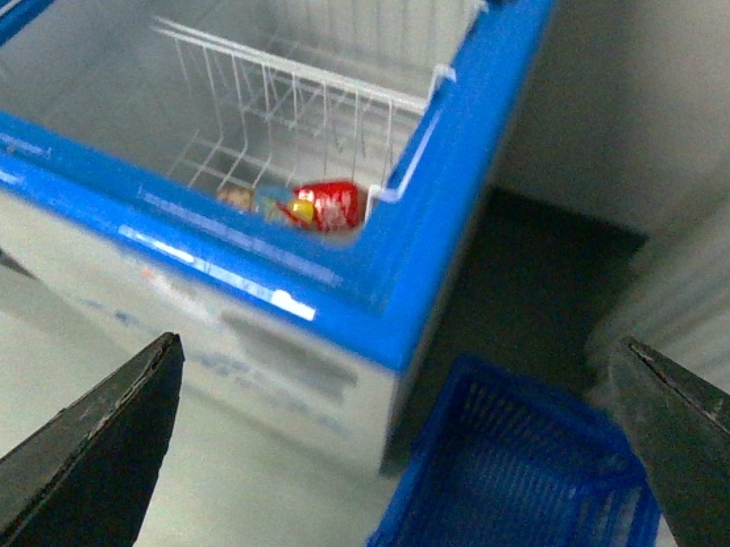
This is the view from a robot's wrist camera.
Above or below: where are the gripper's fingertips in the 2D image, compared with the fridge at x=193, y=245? below
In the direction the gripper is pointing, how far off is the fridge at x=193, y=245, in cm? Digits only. 19.4
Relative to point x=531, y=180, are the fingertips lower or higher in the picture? lower
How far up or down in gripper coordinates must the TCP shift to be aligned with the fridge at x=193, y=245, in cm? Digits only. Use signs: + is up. -9.3
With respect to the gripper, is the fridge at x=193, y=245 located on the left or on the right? left
